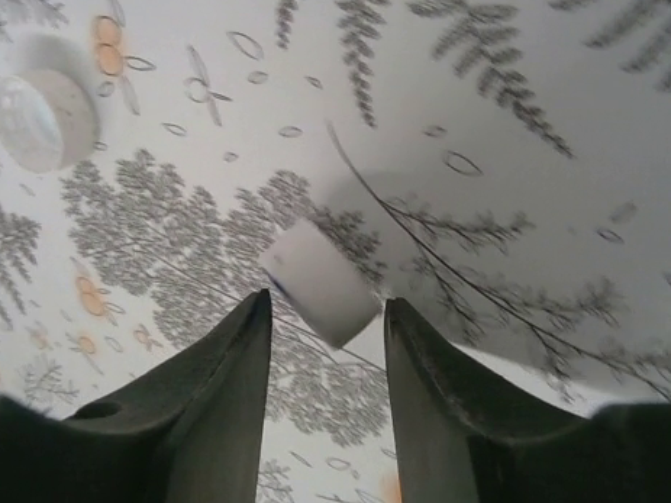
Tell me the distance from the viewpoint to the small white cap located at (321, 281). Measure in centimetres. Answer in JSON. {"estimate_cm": 14.1}
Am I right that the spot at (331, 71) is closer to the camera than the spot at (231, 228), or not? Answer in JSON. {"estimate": true}
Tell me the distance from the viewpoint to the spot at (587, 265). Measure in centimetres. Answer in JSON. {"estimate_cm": 12.3}
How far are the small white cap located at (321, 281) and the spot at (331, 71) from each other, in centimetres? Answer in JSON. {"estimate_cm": 5.0}
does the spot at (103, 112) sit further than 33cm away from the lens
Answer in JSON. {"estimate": false}
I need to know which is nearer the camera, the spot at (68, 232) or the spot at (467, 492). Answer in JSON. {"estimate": "spot at (467, 492)"}
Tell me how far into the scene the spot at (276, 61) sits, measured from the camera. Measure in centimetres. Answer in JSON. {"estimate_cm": 13.6}
